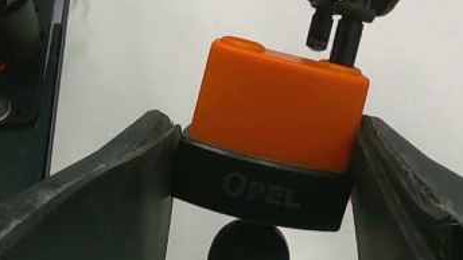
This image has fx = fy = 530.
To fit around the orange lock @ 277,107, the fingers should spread 2.7 centimetres.
